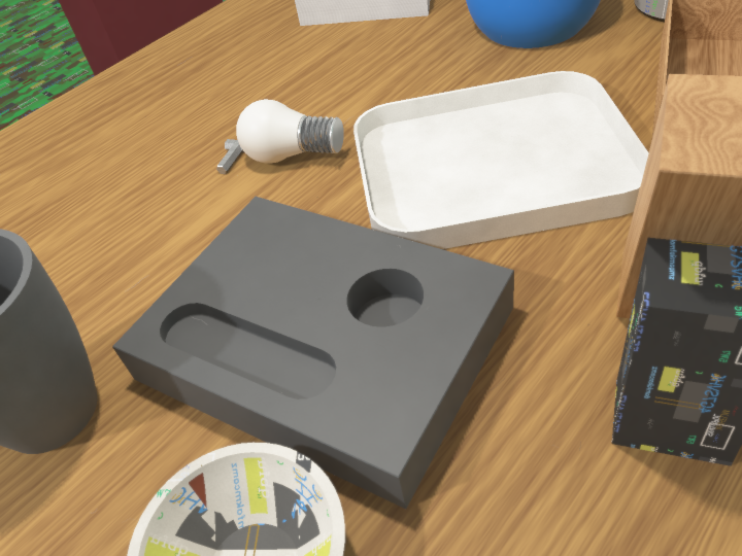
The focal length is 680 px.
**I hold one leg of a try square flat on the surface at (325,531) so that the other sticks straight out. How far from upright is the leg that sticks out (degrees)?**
57

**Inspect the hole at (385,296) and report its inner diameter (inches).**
1.6

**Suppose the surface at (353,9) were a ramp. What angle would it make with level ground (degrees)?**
90

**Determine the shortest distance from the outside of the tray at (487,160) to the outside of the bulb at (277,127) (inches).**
0.3

